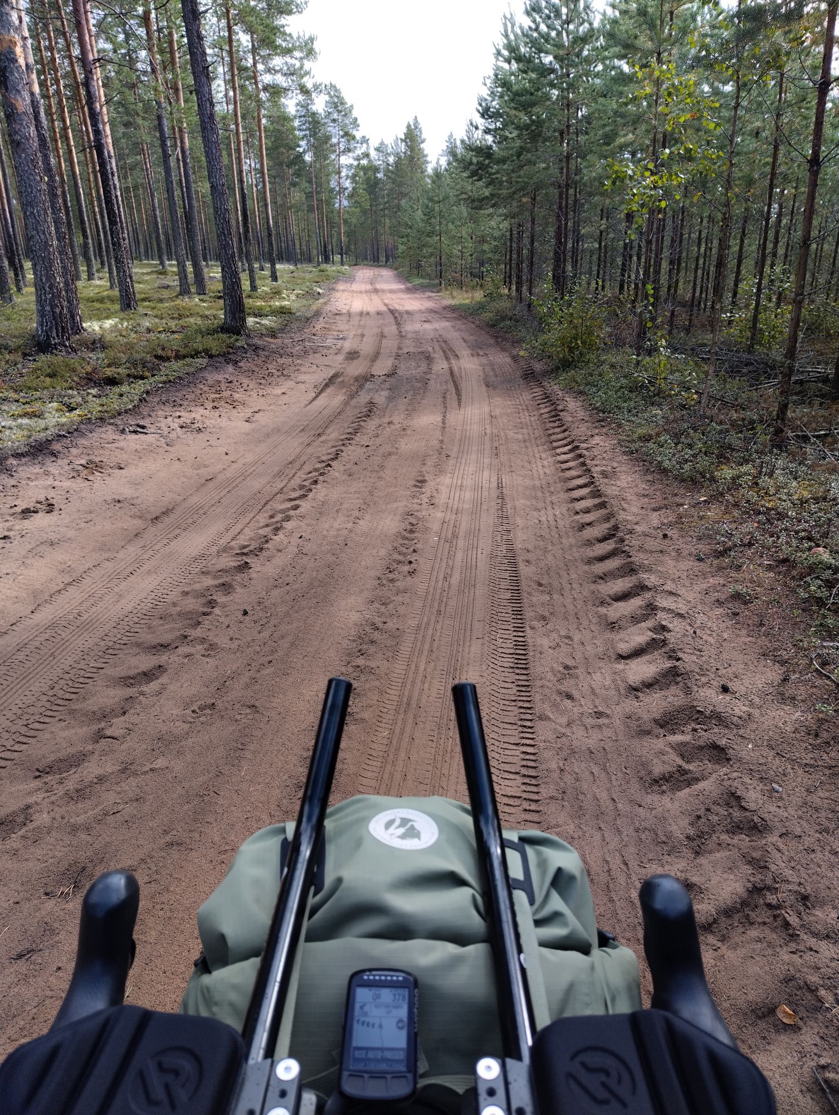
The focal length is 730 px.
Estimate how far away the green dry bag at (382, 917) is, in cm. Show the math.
Edge pixels: (182, 995), (640, 984)
True span ≈ 38.2 cm
Apparent span = sqrt((640 - 182)^2 + (995 - 984)^2) = 458 px
Depth = focal length * true span / apparent span = 730 * 38.2 / 458 = 60.9 cm
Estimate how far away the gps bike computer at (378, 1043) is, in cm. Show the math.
Edge pixels: (378, 969), (377, 1101)
True span ≈ 8.8 cm
Apparent span = sqrt((378 - 377)^2 + (1101 - 969)^2) = 132 px
Depth = focal length * true span / apparent span = 730 * 8.8 / 132 = 48.7 cm
